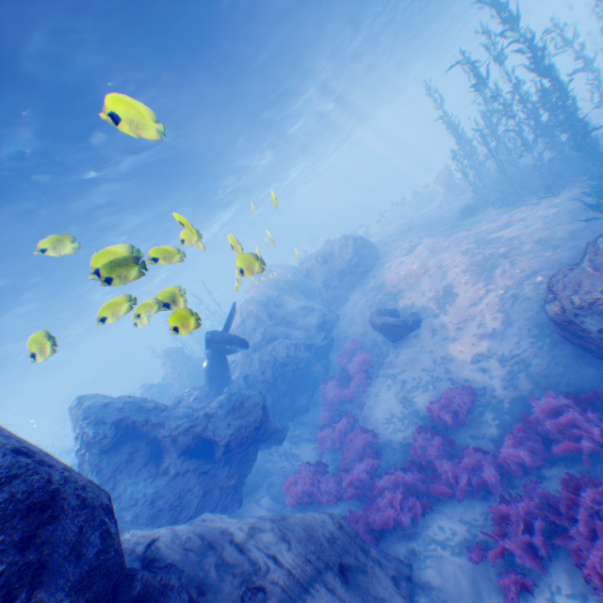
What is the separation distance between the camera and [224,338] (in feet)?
40.0

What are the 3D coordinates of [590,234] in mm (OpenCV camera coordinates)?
(8688, -2027, 9070)

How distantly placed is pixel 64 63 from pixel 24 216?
7403mm

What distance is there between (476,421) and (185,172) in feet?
65.2

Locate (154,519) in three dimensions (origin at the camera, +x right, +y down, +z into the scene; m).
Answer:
(-4.24, 6.31, 8.72)

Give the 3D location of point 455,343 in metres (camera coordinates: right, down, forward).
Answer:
(5.45, 1.48, 10.67)

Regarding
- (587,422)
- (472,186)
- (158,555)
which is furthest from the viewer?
(472,186)

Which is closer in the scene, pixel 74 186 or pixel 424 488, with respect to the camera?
pixel 424 488

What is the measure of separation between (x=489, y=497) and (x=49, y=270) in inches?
939

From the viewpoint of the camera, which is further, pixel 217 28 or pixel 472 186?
pixel 472 186

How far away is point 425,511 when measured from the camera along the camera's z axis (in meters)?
7.21

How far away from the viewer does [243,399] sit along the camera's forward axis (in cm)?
1058

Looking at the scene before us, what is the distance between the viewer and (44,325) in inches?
1061

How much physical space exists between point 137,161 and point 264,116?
8926 millimetres

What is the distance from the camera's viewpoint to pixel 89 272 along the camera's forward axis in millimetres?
23125

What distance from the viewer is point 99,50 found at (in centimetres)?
880

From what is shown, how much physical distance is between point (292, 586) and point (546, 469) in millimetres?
5669

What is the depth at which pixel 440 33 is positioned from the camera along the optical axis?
2828cm

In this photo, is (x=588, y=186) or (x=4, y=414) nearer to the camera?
(x=588, y=186)

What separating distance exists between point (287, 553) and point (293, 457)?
25.6 feet

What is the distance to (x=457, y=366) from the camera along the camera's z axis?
10195 mm

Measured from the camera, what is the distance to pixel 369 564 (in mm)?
5465

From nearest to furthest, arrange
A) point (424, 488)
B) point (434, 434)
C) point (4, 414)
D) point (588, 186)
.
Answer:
point (424, 488), point (434, 434), point (588, 186), point (4, 414)
